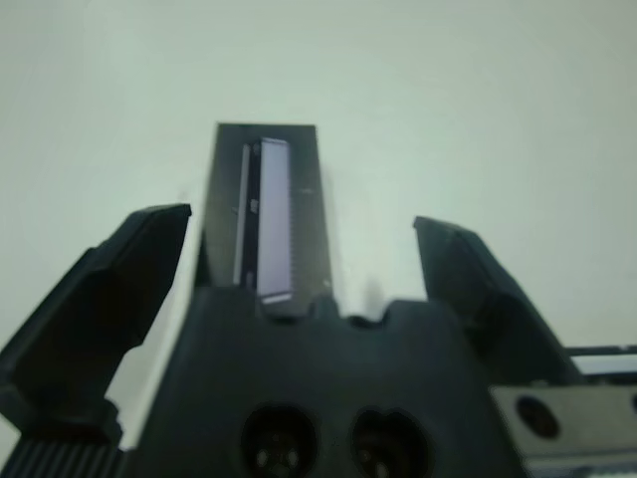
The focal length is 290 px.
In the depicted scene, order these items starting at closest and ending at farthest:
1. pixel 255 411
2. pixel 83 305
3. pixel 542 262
pixel 255 411 < pixel 83 305 < pixel 542 262

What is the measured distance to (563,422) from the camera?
0.044m

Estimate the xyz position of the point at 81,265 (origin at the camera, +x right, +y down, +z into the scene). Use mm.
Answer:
(-54, 6, 71)

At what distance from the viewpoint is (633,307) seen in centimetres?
13.4

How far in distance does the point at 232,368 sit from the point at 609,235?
20.6 cm

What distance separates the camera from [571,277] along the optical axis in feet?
0.462

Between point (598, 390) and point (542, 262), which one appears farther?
point (542, 262)

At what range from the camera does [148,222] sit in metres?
0.088

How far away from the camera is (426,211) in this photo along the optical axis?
15.7 cm

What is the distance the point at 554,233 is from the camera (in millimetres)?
152

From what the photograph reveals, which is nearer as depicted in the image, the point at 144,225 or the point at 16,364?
the point at 16,364

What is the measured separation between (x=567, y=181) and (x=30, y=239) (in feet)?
0.963

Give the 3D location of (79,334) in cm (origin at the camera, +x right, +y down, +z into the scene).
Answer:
(-4.9, 2.0, 6.3)

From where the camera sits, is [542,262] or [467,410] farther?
[542,262]

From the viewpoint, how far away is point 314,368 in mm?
46

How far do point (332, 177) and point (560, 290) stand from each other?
124mm

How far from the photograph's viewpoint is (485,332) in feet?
0.238

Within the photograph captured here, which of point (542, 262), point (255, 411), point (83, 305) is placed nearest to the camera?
point (255, 411)

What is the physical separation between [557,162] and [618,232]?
5.1 cm

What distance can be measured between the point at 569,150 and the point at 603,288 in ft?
0.301

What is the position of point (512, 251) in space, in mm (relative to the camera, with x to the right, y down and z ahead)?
(104, 5, 146)

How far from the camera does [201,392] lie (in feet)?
0.139
